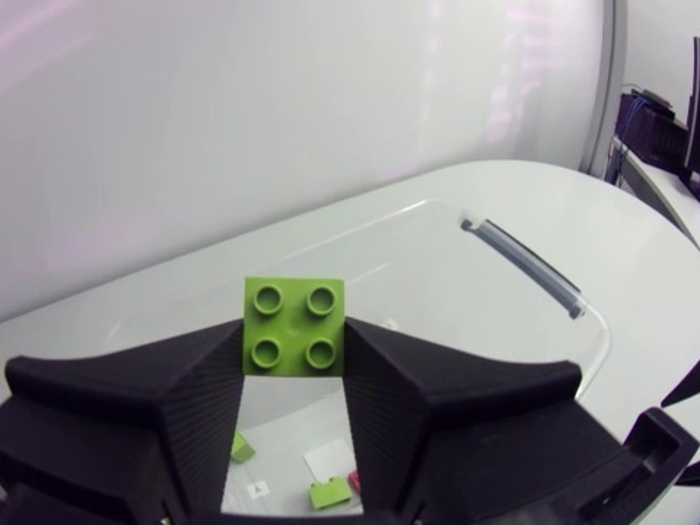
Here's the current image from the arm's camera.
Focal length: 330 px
Compared with pixel (299,273), is pixel (123,324) closer to the camera? True or false?

True.

Next, the distance between pixel (123,324) and the container @ (540,277). Report lengths in inches. No need to be exact. Tell me briefly.

Estimated: 11 inches.

Which sits further from the lens, the container @ (540,277) or pixel (305,321)? Tell me briefly.

That's the container @ (540,277).

Say how far pixel (299,273) is from pixel (559,131). Report lengths in inches. No need to be exact. Tell me briefly.

I'd say 47 inches.

Work out how far pixel (292,80) is from the camera's viewpoint. Report lengths in inches. No need to be exact. Tell me briefly.

I'd estimate 17 inches.

How far off is pixel (305,321) from pixel (549,143) in inches? No need to be exact. Tell me briefly.

Around 48 inches.

Which is farther from the spot the photo was taken from, pixel (559,131) or pixel (403,161)? Tell me briefly.

That would be pixel (559,131).

Let me know whether pixel (549,143) is farther from the camera than 60 inches. True or false?

False.

